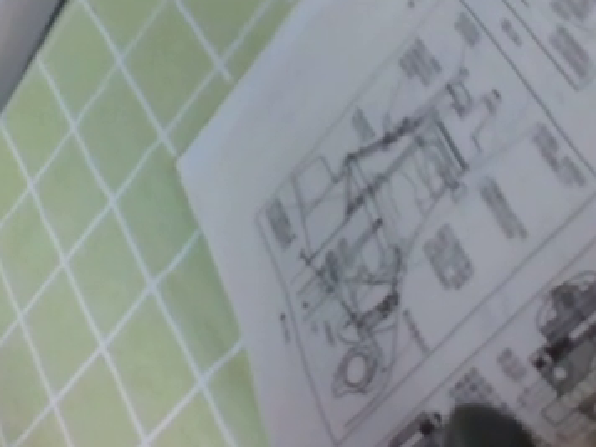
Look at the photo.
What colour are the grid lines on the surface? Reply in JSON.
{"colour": "white"}
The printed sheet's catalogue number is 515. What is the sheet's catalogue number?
515
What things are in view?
A printed page with diagrams, a green grid-patterned surface, and a blurry dark object at the bottom edge
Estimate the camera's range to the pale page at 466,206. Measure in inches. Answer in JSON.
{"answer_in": 11.8}
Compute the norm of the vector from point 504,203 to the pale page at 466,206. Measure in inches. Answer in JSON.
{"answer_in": 0.5}
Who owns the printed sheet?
Can't tell from the photo
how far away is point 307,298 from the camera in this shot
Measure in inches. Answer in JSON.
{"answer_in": 13.5}
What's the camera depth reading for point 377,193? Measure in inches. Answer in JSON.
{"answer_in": 13.1}
